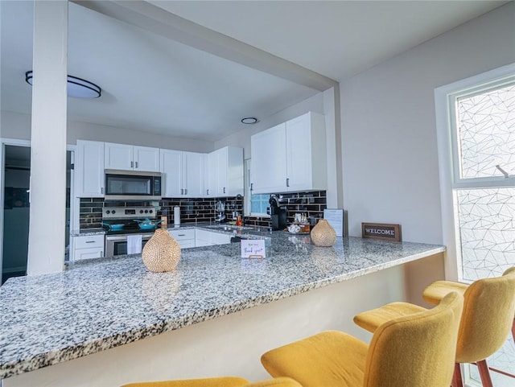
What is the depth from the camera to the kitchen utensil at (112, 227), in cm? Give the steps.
Edges: (102, 226), (124, 227)
Actual span parallel to the image plane ≈ 30.6 cm
Apparent span = √((124 - 102)² + (227 - 226)²) = 22 px
Focal length ≈ 260 px
Distance = focal length · actual span / apparent span = 260 · 30.6 / 22 = 361.6 cm
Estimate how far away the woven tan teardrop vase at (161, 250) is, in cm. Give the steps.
Edges: (161, 228), (161, 272)
Actual span parallel to the image plane ≈ 21.3 cm
Apparent span = 272 - 228 = 44 px
Distance = focal length · actual span / apparent span = 260 · 21.3 / 44 = 125.9 cm
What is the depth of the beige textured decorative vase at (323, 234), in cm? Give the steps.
Edges: (323, 219), (323, 247)
Actual span parallel to the image plane ≈ 20.7 cm
Apparent span = 247 - 219 = 28 px
Distance = focal length · actual span / apparent span = 260 · 20.7 / 28 = 192.2 cm
